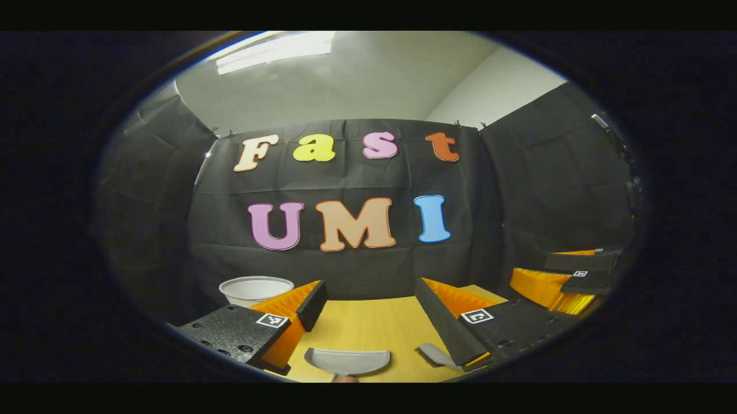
[request] Camera-to-spot at pixel (282,330) range?
1. 59 mm
2. 108 mm
[reply] 1. 59 mm
[request] what is the distance from camera to the spot at pixel (294,304) minus the distance to the spot at pixel (490,317)
1. 37 mm
2. 26 mm
3. 18 mm
[reply] 1. 37 mm
[request] Quick one: depth of the spot at pixel (279,326)?
1. 39 mm
2. 59 mm
3. 89 mm
[reply] 2. 59 mm
[request] Estimate how far from the lens the spot at pixel (300,309) is.
1. 174 mm
2. 87 mm
[reply] 2. 87 mm
[request] what is distance of the spot at pixel (263,325) to the camera
1. 33 mm
2. 56 mm
[reply] 2. 56 mm
[request] Calculate the distance from the spot at pixel (490,317) to the spot at pixel (300,309).
1. 665 mm
2. 104 mm
3. 358 mm
4. 193 mm
[reply] 2. 104 mm
[request] Can you estimate how far the spot at pixel (263,325) is from the spot at pixel (282,330)? A rough figure will do.
[reply] 9 mm
